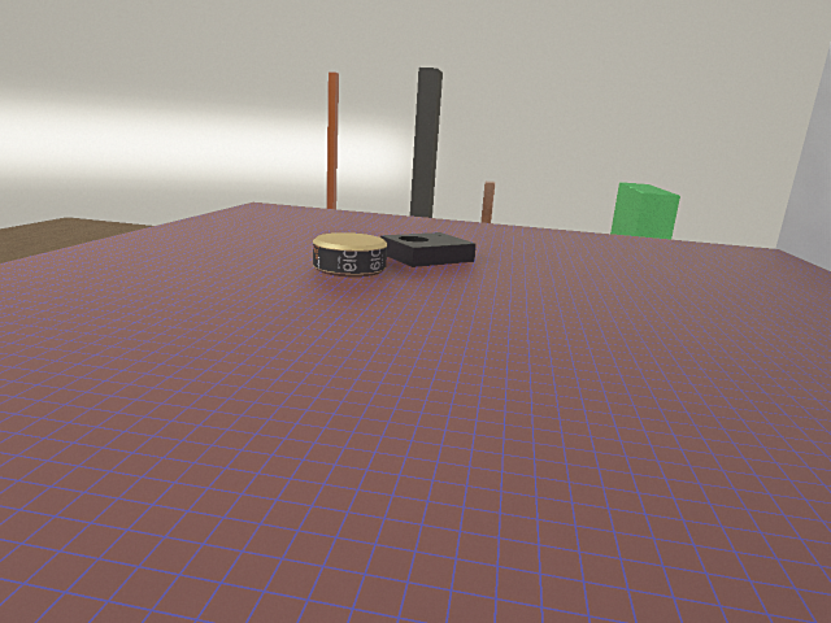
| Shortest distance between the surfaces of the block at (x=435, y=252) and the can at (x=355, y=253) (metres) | 0.033 |
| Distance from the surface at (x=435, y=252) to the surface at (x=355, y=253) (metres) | 0.125 |
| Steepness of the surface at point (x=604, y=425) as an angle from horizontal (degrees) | 0 |
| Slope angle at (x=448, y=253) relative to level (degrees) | 90 |
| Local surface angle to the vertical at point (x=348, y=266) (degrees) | 1 |
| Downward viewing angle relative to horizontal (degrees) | 18 |
